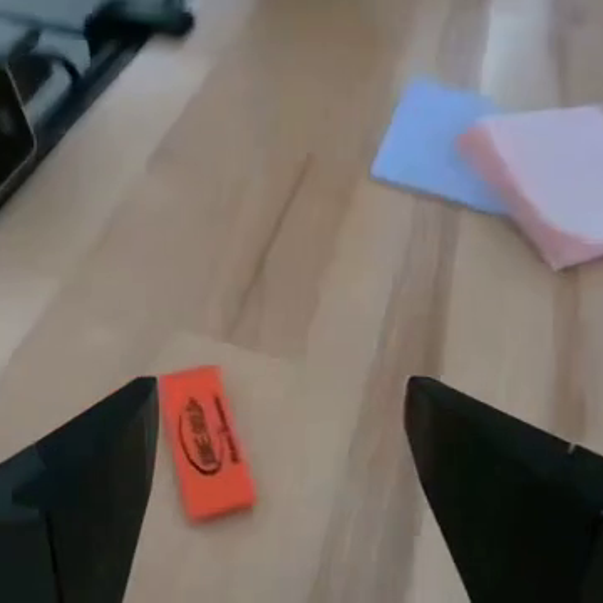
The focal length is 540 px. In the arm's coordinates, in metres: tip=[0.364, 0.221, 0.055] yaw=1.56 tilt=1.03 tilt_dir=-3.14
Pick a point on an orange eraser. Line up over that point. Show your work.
Orange eraser: pixel (205, 443)
Going straight down, the gripper lands at: (267, 500)
Gap right in the picture ≈ -0.018 m
Gap up in the picture ≈ 0.015 m
Picture right, in the arm's axes = (cos(yaw), sin(yaw)) = (cos(1.56), sin(1.56)) = (0.011, 1.000)
Picture up, in the arm's axes = (-sin(yaw), cos(yaw)) = (-1.000, 0.011)
Move = gap right × picture right + gap up × picture up = -0.018 × (0.011, 1.000) + 0.015 × (-1.000, 0.011) = (-0.015, -0.018) m
New position = tip + move = (0.364, 0.221) + (-0.015, -0.018) = (0.349, 0.203) m
Length of the move = √((-0.015)² + (-0.018)²) = 0.023 m
Lined up before moving (within 0.02 m)? 0.023 ≥ 0.02, so no
